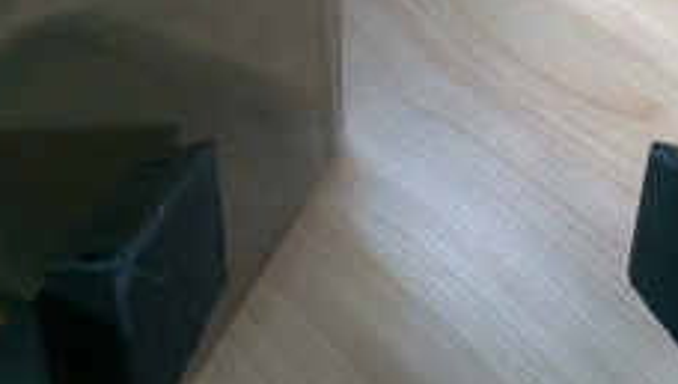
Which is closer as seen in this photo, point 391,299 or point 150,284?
point 150,284

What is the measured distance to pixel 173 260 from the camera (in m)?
0.081

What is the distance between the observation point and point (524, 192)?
164mm

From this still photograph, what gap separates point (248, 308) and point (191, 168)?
75mm

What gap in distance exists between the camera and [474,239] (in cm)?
15.9

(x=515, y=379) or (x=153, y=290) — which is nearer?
(x=153, y=290)

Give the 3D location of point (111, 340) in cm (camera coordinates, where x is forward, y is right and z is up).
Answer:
(7.0, -2.4, -1.6)

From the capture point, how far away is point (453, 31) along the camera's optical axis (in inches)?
7.68

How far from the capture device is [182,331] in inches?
3.33

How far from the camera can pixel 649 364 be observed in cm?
13.9

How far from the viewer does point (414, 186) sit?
0.554ft

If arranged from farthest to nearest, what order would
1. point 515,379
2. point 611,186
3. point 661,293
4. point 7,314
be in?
point 611,186, point 515,379, point 661,293, point 7,314

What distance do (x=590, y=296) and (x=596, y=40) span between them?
81mm

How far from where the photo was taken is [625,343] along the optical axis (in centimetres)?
14.2

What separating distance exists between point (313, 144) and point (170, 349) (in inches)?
3.48

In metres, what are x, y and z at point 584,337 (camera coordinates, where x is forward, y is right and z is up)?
(0.144, 0.055, -0.032)
